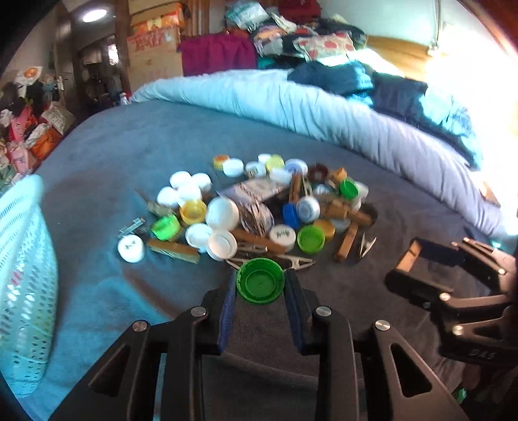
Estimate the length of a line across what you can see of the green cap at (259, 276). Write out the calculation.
True span ≈ 2.9 cm
Opposite edges: (258, 257), (262, 303)
Span in pixels = sqrt((262 - 258)^2 + (303 - 257)^2) = 46 px
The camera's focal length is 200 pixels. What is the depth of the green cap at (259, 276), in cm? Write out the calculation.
Distance from the camera = focal length * true span / span in pixels = 200 * 2.9 / 46 = 12.6 cm
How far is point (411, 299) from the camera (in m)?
0.092
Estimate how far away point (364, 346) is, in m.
0.063
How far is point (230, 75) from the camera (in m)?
0.751
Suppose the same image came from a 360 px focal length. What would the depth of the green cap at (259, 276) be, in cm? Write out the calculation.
Distance from the camera = focal length * true span / span in pixels = 360 * 2.9 / 46 = 22.7 cm
